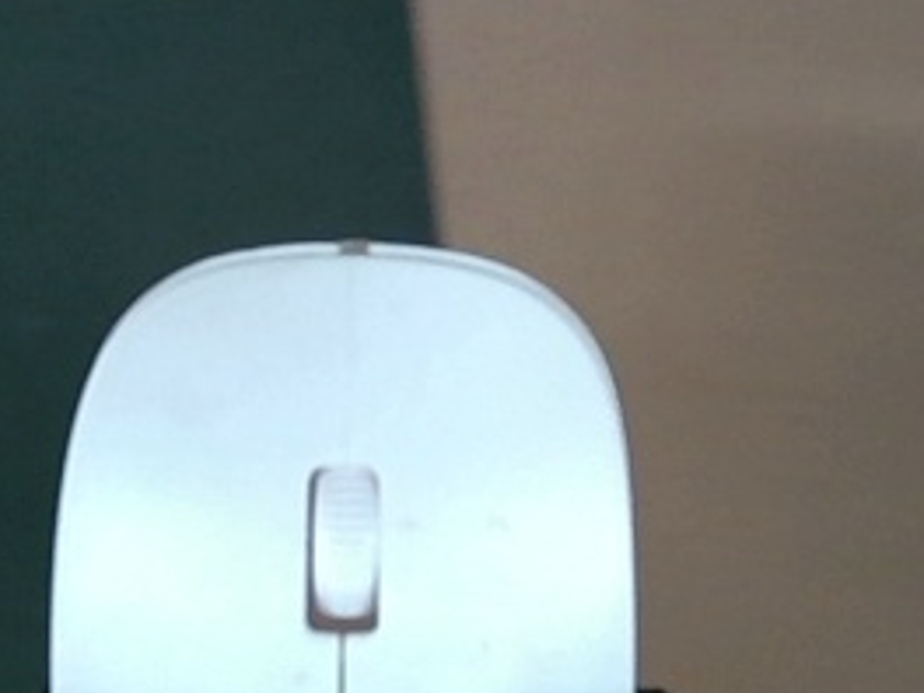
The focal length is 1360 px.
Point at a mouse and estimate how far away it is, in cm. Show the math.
Pixel: (344, 628)
Endpoints: (50, 675), (635, 675)
Size in pixels = 635 - 50 = 585 px
True size ~ 5.7 cm
Depth = focal length * true size / size in pixels = 1360 * 5.7 / 585 = 13.3 cm
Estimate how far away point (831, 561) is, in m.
0.36
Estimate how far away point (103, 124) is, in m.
0.35
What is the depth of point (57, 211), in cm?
35.7
